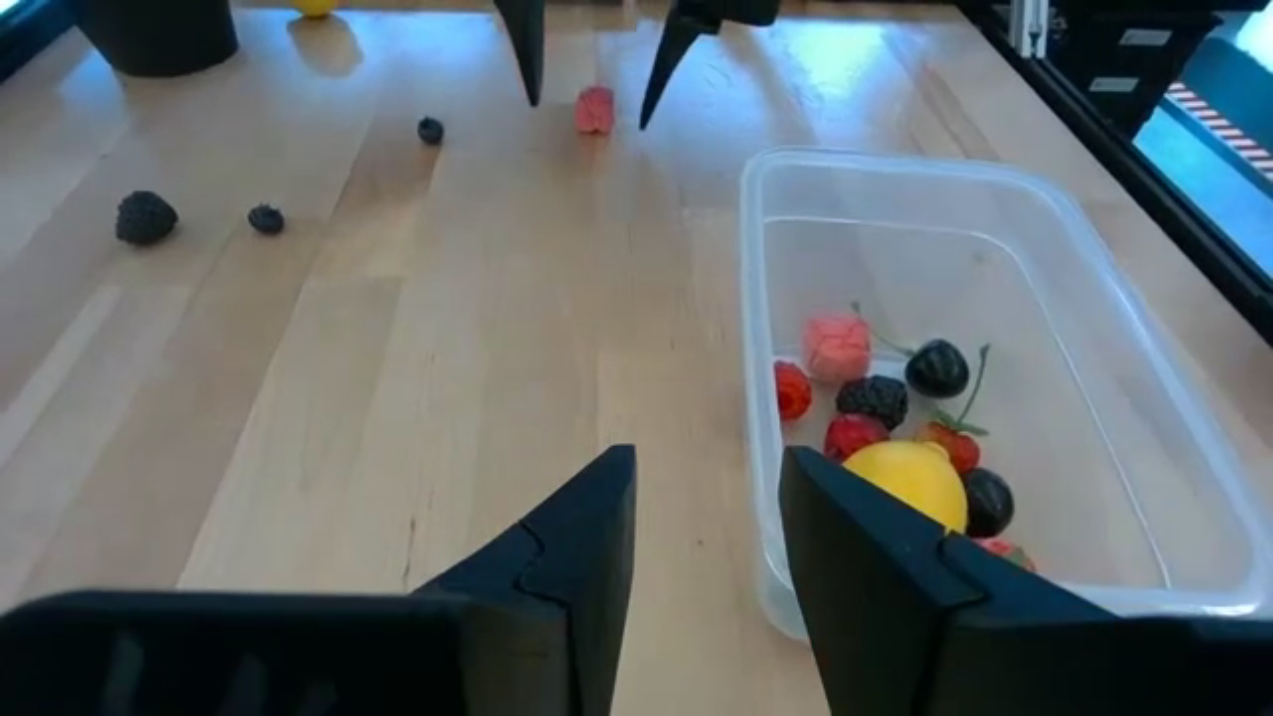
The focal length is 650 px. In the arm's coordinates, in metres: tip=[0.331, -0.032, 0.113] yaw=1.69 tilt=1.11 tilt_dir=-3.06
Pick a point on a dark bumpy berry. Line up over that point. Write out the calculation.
Dark bumpy berry: at (872, 396)
Where the gripper would land: (651, 705)
Gap right in the image ≈ 0.094 m
Gap up in the image ≈ 0.116 m
Image right, in the arm's axes = (cos(yaw), sin(yaw)) = (cos(1.69), sin(1.69)) = (-0.119, 0.993)
Image up, in the arm's axes = (-sin(yaw), cos(yaw)) = (-0.993, -0.119)
Move = gap right · image right + gap up · image up = 0.094 · (-0.119, 0.993) + 0.116 · (-0.993, -0.119) = (-0.126, 0.080) m
New position = tip + move = (0.331, -0.032) + (-0.126, 0.080) = (0.205, 0.048) m
Length of the move = √((-0.126)² + 0.080²) = 0.149 m
Lined up already (within 0.02 m)? 0.149 ≥ 0.02, so no
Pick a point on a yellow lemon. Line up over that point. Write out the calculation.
Yellow lemon: at (904, 466)
Where the gripper would land: (651, 705)
Gap right in the image ≈ 0.089 m
Gap up in the image ≈ 0.070 m
Image right, in the arm's axes = (cos(yaw), sin(yaw)) = (cos(1.69), sin(1.69)) = (-0.119, 0.993)
Image up, in the arm's axes = (-sin(yaw), cos(yaw)) = (-0.993, -0.119)
Move = gap right · image right + gap up · image up = 0.089 · (-0.119, 0.993) + 0.070 · (-0.993, -0.119) = (-0.080, 0.080) m
New position = tip + move = (0.331, -0.032) + (-0.080, 0.080) = (0.251, 0.048) m
Length of the move = √((-0.080)² + 0.080²) = 0.113 m
Lined up already (within 0.02 m)? 0.113 ≥ 0.02, so no
